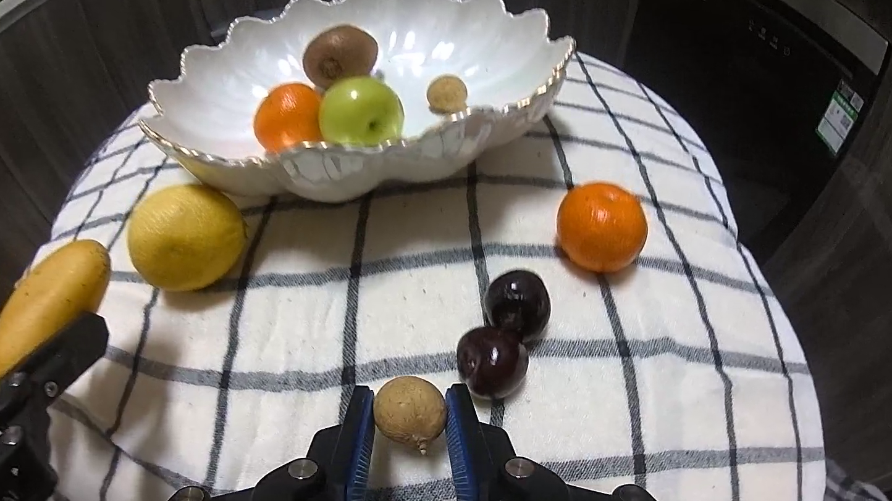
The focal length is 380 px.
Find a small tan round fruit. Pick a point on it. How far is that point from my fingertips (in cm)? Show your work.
Where the fingertips would meet: pixel (411, 402), depth ~ 12.9 cm
Small tan round fruit: pixel (411, 413), depth ~ 10.7 cm
Forward = object depth - fingertip depth = 10.7 - 12.9 = -2.2 cm
Right of the fingertips ~ 0.0 cm
Down from the fingertips ~ -0.3 cm
Straight-line distance = sqrt(forward**2 + right**2 + down**2) = sqrt((-2.2)**2 + 0.0**2 + (-0.3)**2) = 2.2 cm
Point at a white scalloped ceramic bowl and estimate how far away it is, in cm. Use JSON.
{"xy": [428, 34], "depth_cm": 28.3}
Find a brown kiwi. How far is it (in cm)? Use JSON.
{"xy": [342, 51], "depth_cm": 22.7}
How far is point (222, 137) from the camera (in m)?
0.230
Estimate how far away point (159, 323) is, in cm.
17.1
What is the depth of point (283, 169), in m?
0.141
